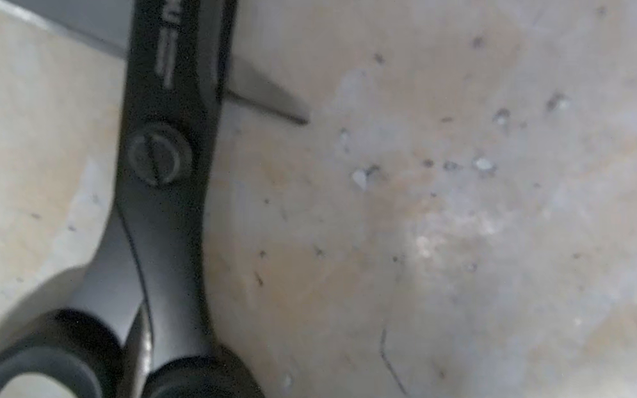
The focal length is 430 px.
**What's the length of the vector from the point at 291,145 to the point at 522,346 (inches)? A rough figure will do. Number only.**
2

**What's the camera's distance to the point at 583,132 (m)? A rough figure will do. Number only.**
0.08

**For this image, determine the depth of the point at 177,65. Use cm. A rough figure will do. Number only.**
6

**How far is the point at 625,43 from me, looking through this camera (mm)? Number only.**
72

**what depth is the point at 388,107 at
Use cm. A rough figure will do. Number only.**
7

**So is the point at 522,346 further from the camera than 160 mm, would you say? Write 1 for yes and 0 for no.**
0

